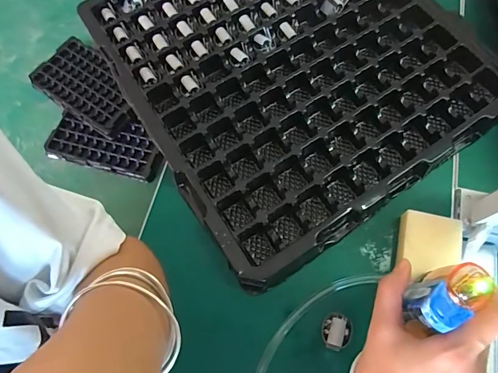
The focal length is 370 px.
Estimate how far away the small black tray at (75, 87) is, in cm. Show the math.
Endpoints: (50, 57), (131, 118)
Actual size ≈ 33.4 cm
Size in pixels = √((131 - 50)² + (118 - 57)²) = 101 px
Depth = focal length × actual size / size in pixels = 370 × 33.4 / 101 = 122.4 cm
